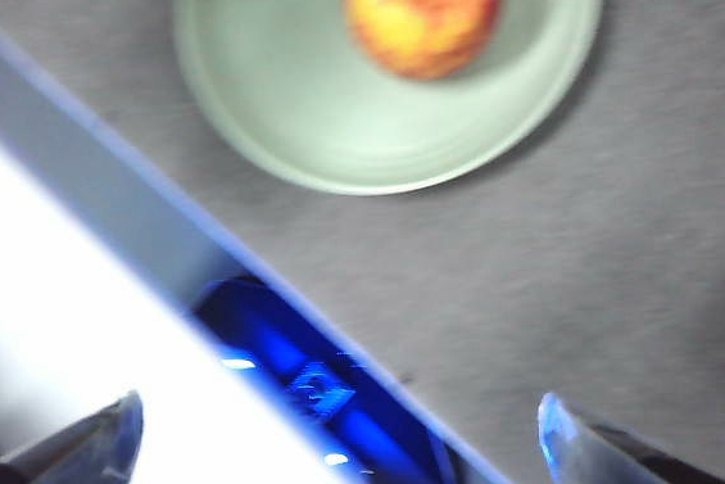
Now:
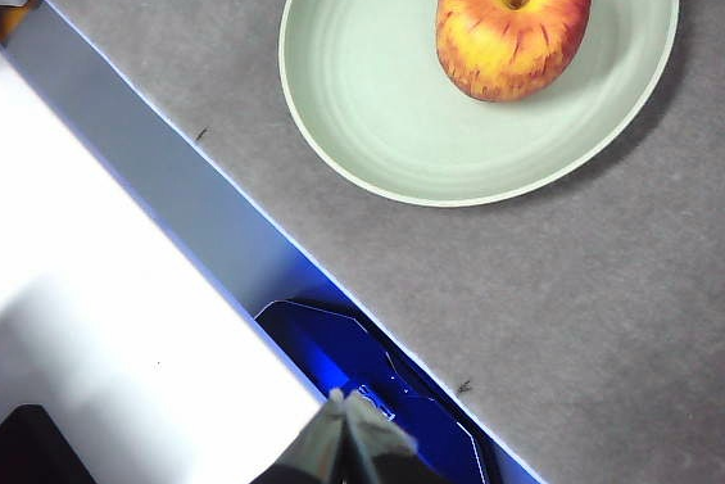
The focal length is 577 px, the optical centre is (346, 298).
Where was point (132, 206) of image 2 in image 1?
[34, 199]
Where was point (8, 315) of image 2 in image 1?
out of view
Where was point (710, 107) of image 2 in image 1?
[636, 82]
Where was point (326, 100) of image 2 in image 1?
[244, 78]
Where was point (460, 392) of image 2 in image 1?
[399, 384]
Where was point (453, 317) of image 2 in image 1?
[389, 307]
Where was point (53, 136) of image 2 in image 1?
out of view
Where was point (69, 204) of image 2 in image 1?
out of view
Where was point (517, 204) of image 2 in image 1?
[449, 189]
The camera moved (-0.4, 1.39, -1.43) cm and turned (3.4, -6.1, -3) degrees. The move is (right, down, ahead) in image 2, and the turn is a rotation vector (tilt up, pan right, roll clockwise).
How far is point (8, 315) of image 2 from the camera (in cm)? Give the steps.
In image 1: out of view, so can't triangulate
Depth by eye ≈ 37.4 cm
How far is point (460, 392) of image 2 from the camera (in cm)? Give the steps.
In image 1: (399, 384)
Lens distortion: small
Without the rotation = (399, 384) rotated by (-3.4, 6.1, 3) degrees = (457, 425)
Disparity in y = 425 - 392 = 33 px
Pixels from centre = 425 - 298 = 127 px
Depth = (focal length * move down - pixels from centre * move ahead) / disparity = (577 * 1.39 - 127 * (-1.43)) / 33 = (802.03 - (-181.61)) / 33 = 983.64 / 33 = 29.8 cm
